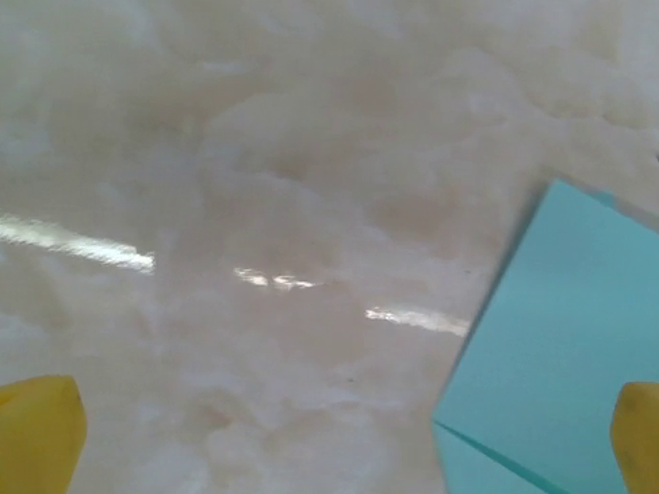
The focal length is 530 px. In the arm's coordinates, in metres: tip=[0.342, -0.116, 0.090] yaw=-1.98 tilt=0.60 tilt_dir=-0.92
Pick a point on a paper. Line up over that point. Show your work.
Paper: pixel (601, 305)
Where the gripper would land: (268, 334)
Error right in the picture ≈ 0.124 m
Error up in the picture ≈ 0.007 m
Picture right, in the arm's axes = (cos(yaw), sin(yaw)) = (cos(-1.98), sin(-1.98)) = (-0.398, -0.917)
Picture up, in the arm's axes = (-sin(yaw), cos(yaw)) = (0.917, -0.398)
Move = error right * picture right + error up * picture up = 0.124 * (-0.398, -0.917) + 0.007 * (0.917, -0.398) = (-0.043, -0.116) m
Goal = tip + move = (0.342, -0.116) + (-0.043, -0.116) = (0.299, -0.232) m
Length of the move = sqrt((-0.043)^2 + (-0.116)^2) = 0.124 m
Lined up before moving (within 0.02 m)? 0.124 >= 0.02, so no
